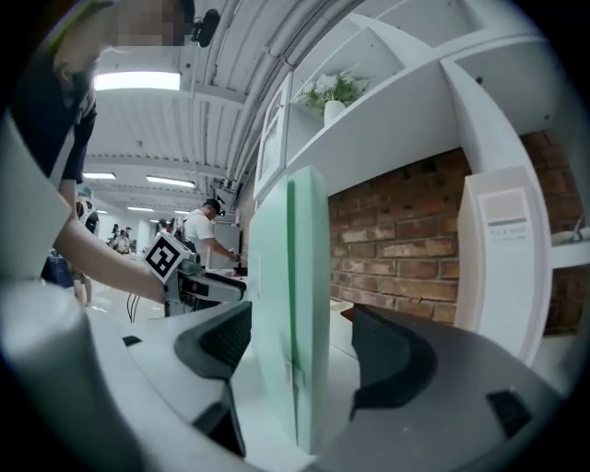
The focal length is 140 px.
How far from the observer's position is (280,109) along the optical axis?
44.3 centimetres

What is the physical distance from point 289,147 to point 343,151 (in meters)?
0.186

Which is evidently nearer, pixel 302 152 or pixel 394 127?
pixel 394 127

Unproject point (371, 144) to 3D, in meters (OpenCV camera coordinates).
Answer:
(0.162, -0.210, 0.258)

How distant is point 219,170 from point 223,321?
348.4 centimetres

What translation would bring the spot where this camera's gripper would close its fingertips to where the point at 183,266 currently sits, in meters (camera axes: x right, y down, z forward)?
(-0.193, -0.002, 0.094)

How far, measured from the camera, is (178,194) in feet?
9.816

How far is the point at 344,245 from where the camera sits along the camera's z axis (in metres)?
0.561

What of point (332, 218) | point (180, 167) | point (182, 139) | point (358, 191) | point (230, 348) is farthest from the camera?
point (180, 167)

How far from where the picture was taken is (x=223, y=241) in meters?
2.376

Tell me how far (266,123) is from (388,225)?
2.572ft

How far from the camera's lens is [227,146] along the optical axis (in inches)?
80.56

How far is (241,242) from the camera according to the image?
2.567m

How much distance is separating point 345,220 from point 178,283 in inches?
22.37

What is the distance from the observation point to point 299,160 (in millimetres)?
342

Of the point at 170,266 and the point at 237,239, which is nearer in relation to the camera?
the point at 170,266

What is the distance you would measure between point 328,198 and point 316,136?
40.9 cm

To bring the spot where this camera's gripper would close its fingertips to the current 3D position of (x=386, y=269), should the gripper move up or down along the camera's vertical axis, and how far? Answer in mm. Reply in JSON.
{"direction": "down", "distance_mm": 50}

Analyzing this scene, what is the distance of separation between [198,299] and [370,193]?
1.939 ft

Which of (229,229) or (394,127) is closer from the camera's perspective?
(394,127)

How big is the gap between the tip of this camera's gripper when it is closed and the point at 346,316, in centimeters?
33.3

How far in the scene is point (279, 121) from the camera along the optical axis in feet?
1.400

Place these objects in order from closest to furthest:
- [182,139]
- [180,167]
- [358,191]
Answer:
[358,191], [182,139], [180,167]

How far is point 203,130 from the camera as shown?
5.294 ft

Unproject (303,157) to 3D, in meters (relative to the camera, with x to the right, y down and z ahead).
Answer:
(0.013, -0.205, 0.326)

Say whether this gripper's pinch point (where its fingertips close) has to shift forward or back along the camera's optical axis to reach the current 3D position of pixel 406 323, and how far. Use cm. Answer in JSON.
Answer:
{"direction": "back", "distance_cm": 5.7}

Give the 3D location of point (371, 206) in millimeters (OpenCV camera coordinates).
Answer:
(264, -111, 463)
